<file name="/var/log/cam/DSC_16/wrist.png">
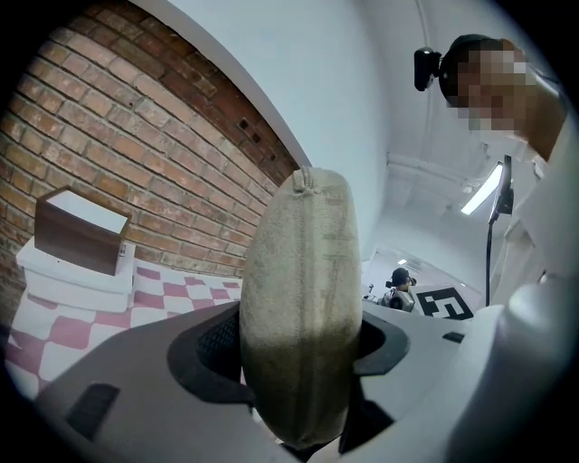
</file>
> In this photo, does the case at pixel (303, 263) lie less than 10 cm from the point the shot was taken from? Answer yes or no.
Yes.
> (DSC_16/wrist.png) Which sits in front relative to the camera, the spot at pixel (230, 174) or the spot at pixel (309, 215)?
The spot at pixel (309, 215).
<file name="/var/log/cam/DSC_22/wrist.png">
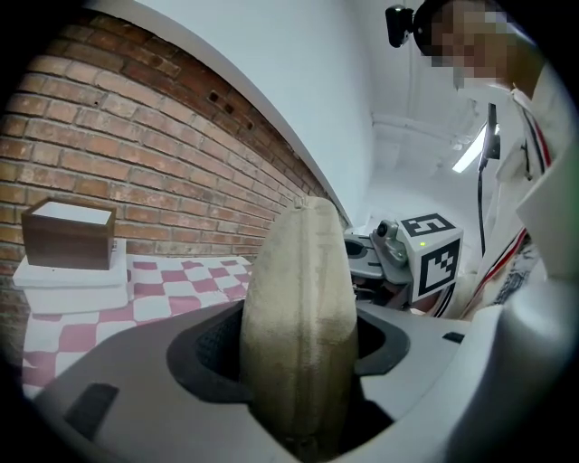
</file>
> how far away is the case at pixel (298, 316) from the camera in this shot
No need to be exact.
About 6 cm.
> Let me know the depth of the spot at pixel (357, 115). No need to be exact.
About 97 cm.
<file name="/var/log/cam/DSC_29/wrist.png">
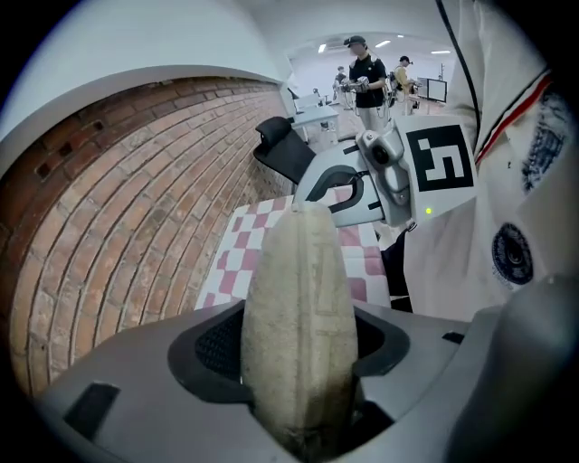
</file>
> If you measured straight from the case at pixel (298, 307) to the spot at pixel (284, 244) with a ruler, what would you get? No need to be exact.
About 4 cm.
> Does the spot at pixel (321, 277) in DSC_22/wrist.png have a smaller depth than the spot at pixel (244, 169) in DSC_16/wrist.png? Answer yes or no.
Yes.
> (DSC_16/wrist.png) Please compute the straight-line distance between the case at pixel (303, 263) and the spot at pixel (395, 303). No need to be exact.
About 13 cm.
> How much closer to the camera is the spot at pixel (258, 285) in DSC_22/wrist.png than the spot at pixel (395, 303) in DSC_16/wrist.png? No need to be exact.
3 cm.
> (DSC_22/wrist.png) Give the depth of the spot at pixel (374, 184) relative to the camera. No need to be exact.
About 266 cm.
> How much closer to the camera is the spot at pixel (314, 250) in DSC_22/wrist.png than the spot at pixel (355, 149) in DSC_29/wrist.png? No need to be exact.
3 cm.
